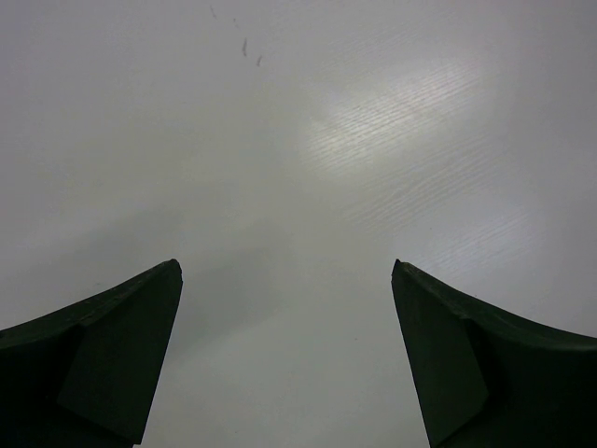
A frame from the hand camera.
Give the depth of the point at x=435, y=188 relative to the camera. [cm] A rough figure will do.

36 centimetres

What's the depth to the point at x=164, y=125 (cm)? A rough figure will do.

33 centimetres

Let me know whether the point at x=188, y=134 is farther from the camera than 72 centimetres. Answer yes or no.

No

distance camera the point at x=303, y=278
[cm] A rough figure will do.

36 centimetres

The point at x=435, y=188 from the point at x=408, y=423, distance (cm)? A rough figure will do.

25 centimetres

Range to the point at x=408, y=423 (cm)? A rough figure will do.

39 centimetres

How far is the point at x=388, y=79 from the point at x=188, y=134 (cm)? A rough figure will do.

19 centimetres

